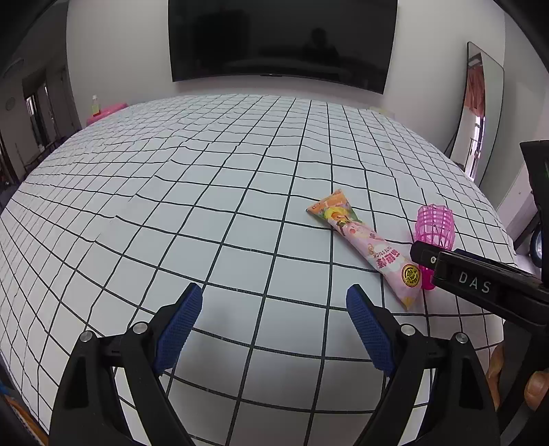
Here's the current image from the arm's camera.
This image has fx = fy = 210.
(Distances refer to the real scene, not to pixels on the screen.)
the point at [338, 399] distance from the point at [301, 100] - 65.2 cm
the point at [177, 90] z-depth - 118.6 cm
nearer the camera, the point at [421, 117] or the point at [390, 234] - the point at [390, 234]
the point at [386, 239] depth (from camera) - 19.0 cm
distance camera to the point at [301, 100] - 52.8 cm
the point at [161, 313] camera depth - 8.0 cm
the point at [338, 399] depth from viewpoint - 9.8 cm
